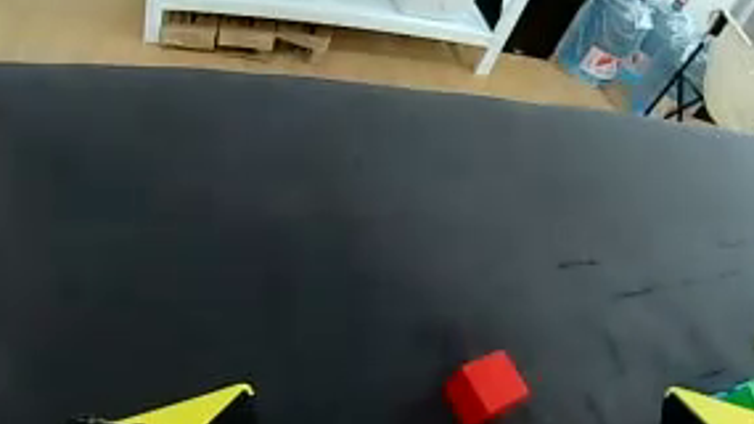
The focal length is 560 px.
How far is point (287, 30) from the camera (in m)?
1.534
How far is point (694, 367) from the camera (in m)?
0.391
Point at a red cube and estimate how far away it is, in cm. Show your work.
Location: (488, 385)
Endpoints: (453, 407), (516, 368)
Size in pixels = √((516 − 453)² + (407 − 368)²) = 74 px
True size ≈ 4.0 cm
Depth = focal length × true size ÷ size in pixels = 560 × 4.0 ÷ 74 = 30.3 cm
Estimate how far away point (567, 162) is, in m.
0.494
